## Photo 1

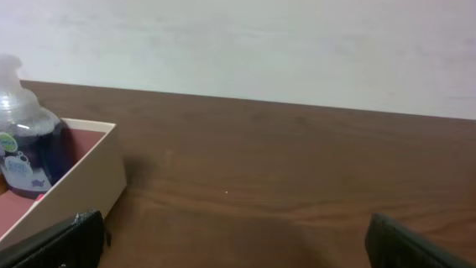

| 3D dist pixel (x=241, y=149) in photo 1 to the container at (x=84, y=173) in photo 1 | 24.3 cm. |
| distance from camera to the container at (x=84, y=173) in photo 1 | 25.1 cm. |
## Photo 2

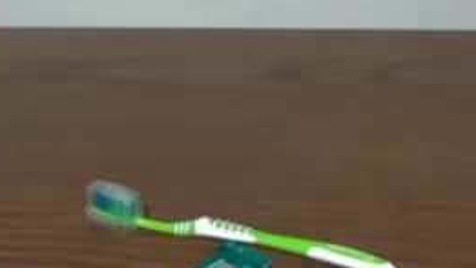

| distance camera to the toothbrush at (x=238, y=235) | 34.9 cm. |
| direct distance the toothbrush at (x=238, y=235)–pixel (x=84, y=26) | 38.4 cm. |
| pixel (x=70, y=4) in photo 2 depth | 63.9 cm. |
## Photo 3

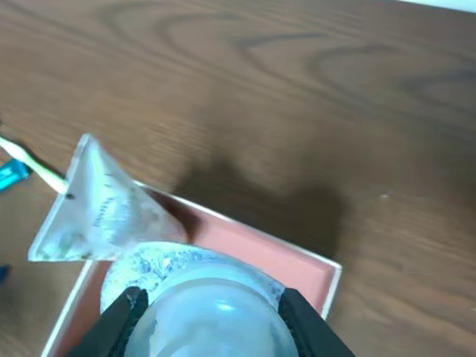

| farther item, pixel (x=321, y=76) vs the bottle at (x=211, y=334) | Pixel (x=321, y=76). |
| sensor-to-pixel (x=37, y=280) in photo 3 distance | 40.7 cm. |
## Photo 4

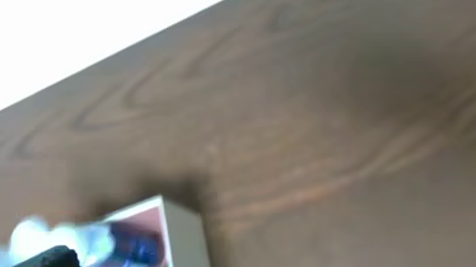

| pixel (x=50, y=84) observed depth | 71.5 cm. |
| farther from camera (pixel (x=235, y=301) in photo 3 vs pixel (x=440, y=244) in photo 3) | Pixel (x=440, y=244) in photo 3. |
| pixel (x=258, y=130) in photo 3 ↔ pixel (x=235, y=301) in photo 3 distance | 35.9 cm. |
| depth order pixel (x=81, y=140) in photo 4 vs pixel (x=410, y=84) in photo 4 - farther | Pixel (x=81, y=140) in photo 4. |
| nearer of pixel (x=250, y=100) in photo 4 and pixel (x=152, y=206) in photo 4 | Pixel (x=152, y=206) in photo 4. |
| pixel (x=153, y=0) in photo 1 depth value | 52.3 cm. |
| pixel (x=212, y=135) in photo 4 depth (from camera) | 55.2 cm. |
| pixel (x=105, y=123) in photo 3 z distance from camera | 45.5 cm. |
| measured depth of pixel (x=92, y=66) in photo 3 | 48.1 cm. |
